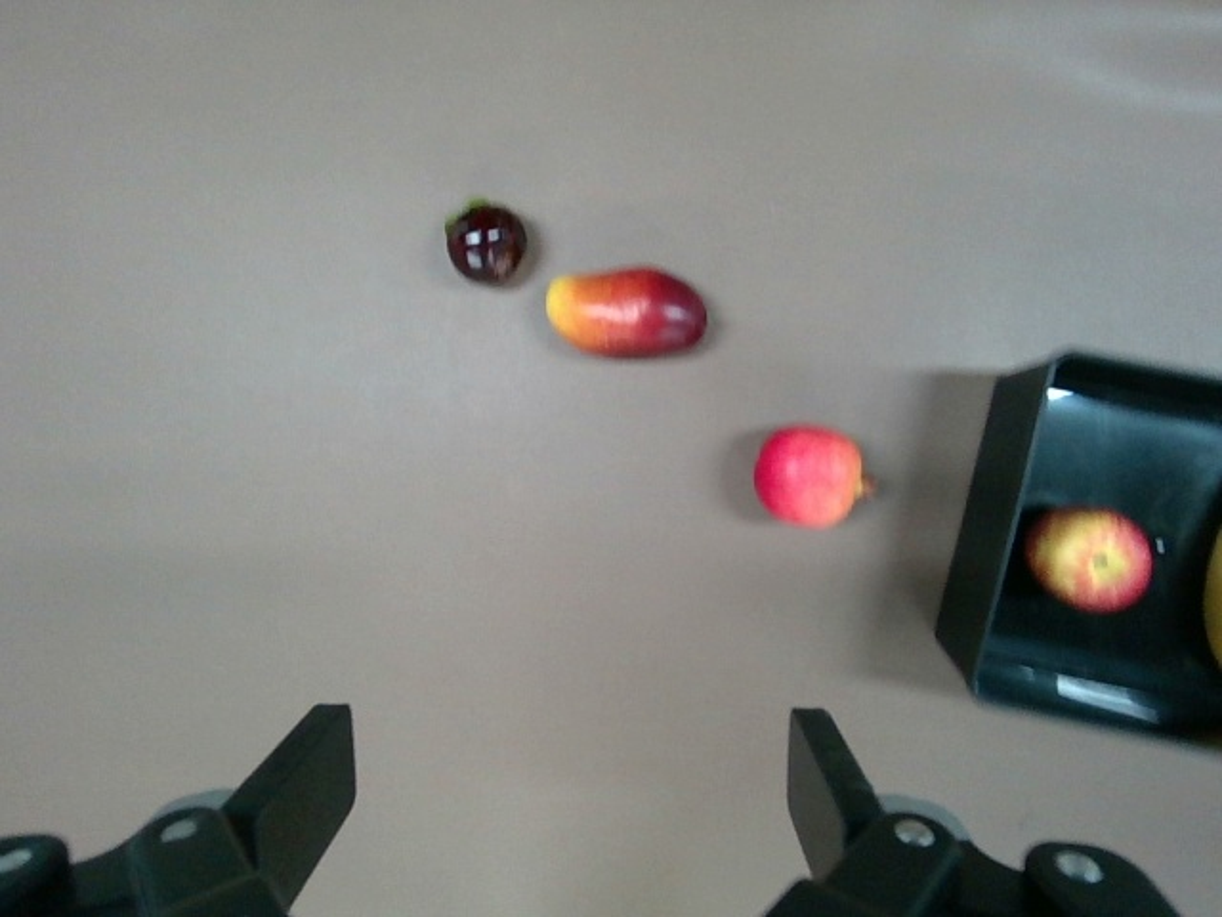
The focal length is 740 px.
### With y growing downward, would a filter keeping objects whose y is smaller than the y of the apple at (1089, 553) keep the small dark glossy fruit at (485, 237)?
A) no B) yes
B

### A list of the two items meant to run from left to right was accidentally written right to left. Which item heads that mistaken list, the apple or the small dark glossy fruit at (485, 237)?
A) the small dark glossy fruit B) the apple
B

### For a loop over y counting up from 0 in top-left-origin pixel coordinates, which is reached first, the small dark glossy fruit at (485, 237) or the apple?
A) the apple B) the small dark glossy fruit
B

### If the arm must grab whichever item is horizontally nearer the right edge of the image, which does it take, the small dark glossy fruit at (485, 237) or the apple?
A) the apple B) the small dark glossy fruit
A

